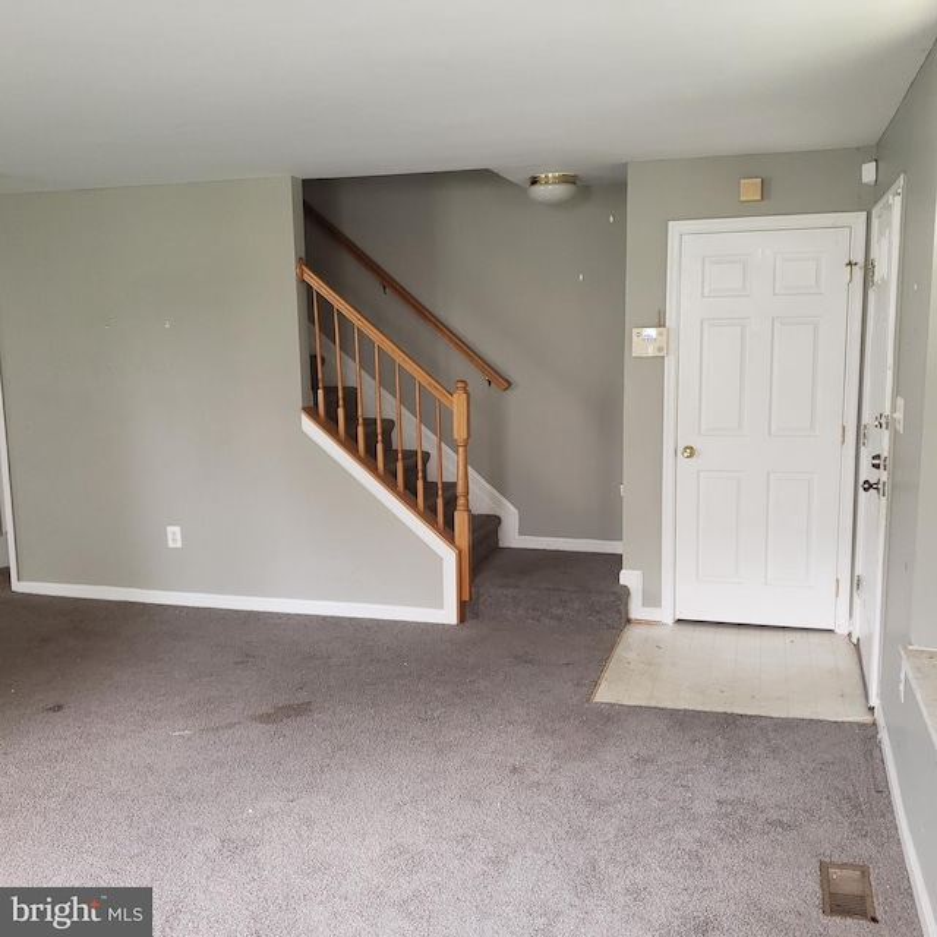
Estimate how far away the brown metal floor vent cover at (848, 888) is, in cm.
217.0
